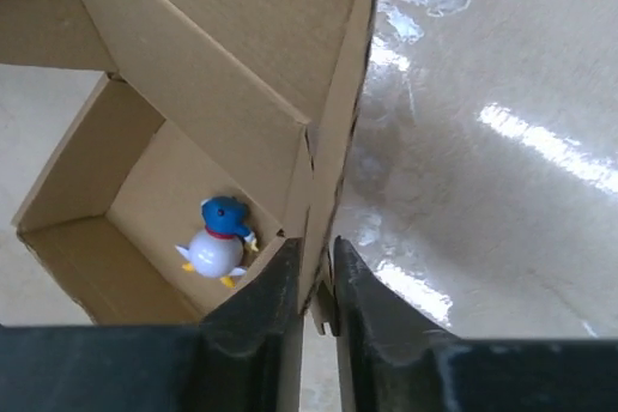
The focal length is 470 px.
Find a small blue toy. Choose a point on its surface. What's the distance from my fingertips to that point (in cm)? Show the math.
Where the fingertips would meet: at (318, 248), depth ≈ 14.9 cm
Small blue toy: at (213, 253), depth ≈ 24.3 cm
Forward = object depth - fingertip depth = 24.3 - 14.9 = 9.4 cm
Right of the fingertips ≈ -5.5 cm
Down from the fingertips ≈ 1.4 cm
Total distance = √(forward² + right² + down²) = √(9.4² + (-5.5)² + 1.4²) = 11.0 cm
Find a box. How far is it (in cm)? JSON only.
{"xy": [222, 10], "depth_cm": 9.5}
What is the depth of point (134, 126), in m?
0.245
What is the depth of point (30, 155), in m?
0.325
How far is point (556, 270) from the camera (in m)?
0.217
